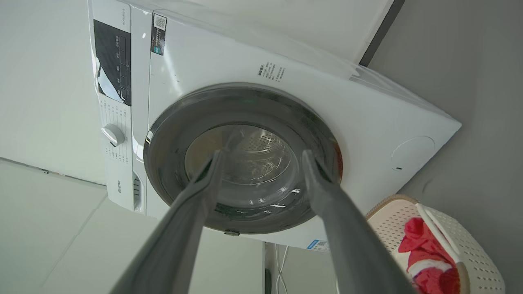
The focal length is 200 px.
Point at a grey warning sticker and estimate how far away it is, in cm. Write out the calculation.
Pixel: (158, 19)
Edges: (156, 53), (160, 15)
Apparent size = √((160 − 156)² + (53 − 15)²) = 38 px
Physical size ≈ 6.5 cm
Depth = focal length × physical size / apparent size = 200 × 6.5 / 38 = 34.2 cm
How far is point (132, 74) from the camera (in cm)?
40.6
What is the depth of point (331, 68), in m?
0.418
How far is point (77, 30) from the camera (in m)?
0.819
